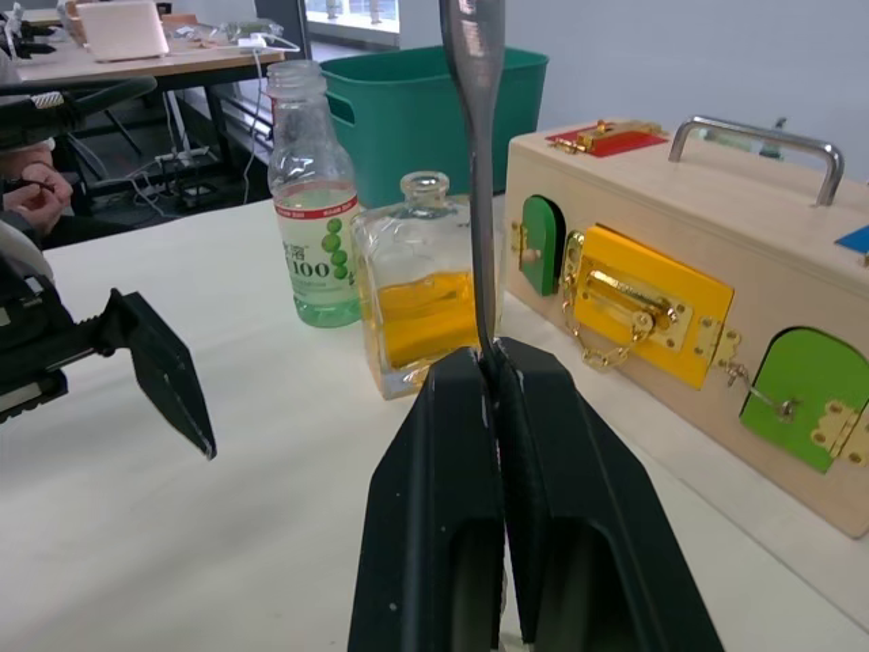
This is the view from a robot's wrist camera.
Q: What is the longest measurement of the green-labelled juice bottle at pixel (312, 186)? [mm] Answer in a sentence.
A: The longest side of the green-labelled juice bottle at pixel (312, 186) is approximately 201 mm.
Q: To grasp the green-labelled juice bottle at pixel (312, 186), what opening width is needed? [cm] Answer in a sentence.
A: The green-labelled juice bottle at pixel (312, 186) has a width of 6.0 cm.
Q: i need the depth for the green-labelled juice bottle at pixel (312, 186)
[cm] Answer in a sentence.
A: Seen from the camera, the green-labelled juice bottle at pixel (312, 186) lies at a depth of 39.0 cm.
